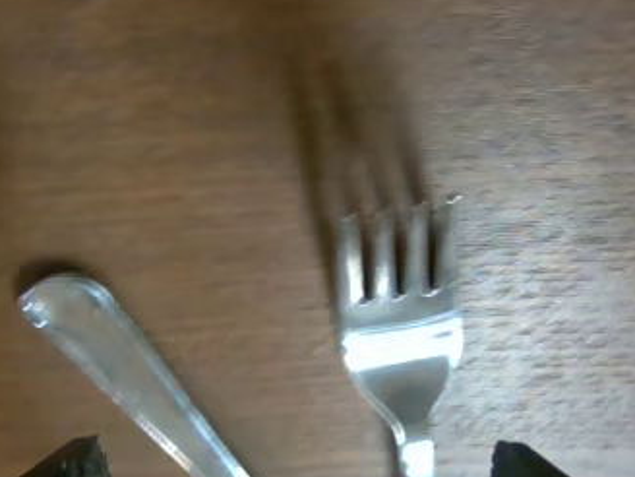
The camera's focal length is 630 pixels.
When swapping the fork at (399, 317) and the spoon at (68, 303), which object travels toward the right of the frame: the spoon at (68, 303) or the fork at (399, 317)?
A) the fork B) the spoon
B) the spoon
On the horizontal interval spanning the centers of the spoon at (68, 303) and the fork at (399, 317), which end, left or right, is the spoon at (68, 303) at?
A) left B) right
A) left
